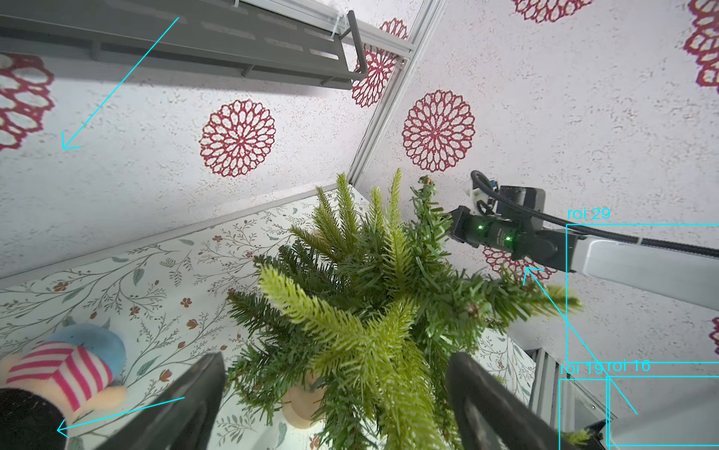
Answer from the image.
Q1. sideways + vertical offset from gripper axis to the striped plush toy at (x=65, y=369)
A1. Needs 30.2 centimetres to the left and 17.0 centimetres down to point at the striped plush toy at (x=65, y=369).

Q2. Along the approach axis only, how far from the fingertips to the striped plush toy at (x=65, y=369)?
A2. That'd be 11.4 centimetres.

